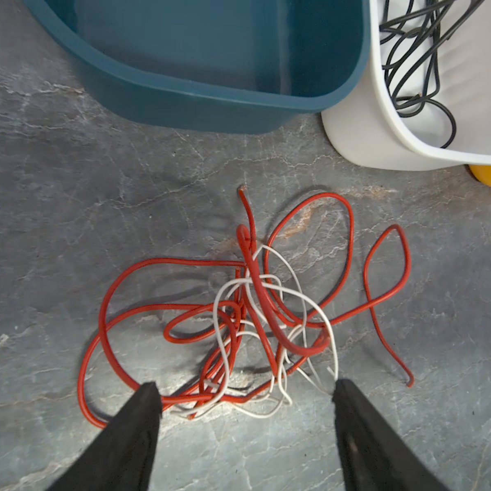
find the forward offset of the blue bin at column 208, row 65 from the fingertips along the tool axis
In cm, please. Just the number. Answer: 14.9
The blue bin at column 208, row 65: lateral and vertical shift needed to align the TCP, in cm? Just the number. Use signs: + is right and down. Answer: [-1.9, -10.3]
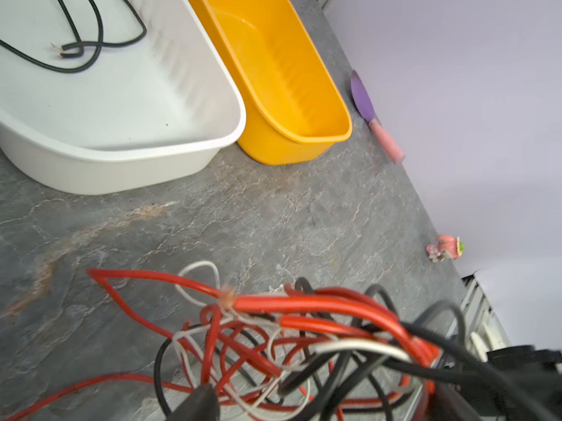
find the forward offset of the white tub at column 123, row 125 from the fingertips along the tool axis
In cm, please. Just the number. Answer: 19.1
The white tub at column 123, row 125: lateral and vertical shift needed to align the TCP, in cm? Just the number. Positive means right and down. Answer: [-16.0, -6.5]
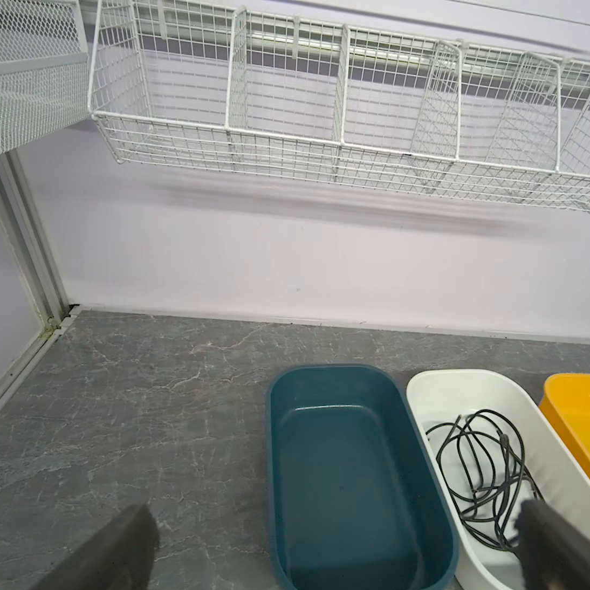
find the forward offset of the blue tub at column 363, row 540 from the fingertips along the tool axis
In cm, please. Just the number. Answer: 17.2
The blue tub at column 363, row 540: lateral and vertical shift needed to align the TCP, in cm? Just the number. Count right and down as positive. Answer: [3.7, 26.3]
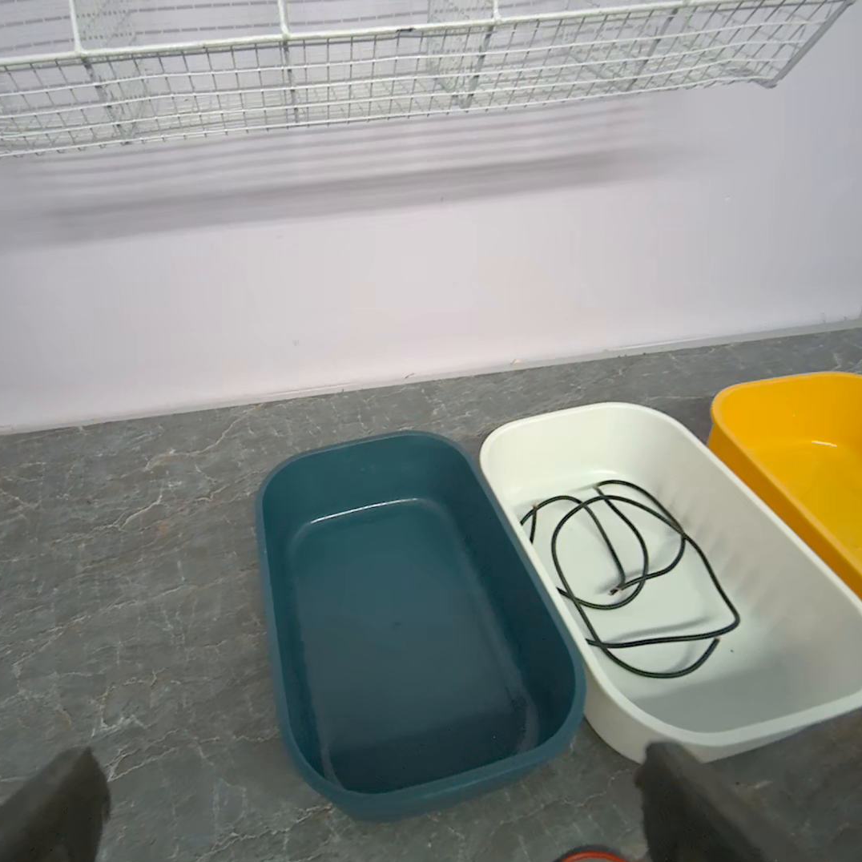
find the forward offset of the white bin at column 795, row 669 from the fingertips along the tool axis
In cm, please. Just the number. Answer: 18.2
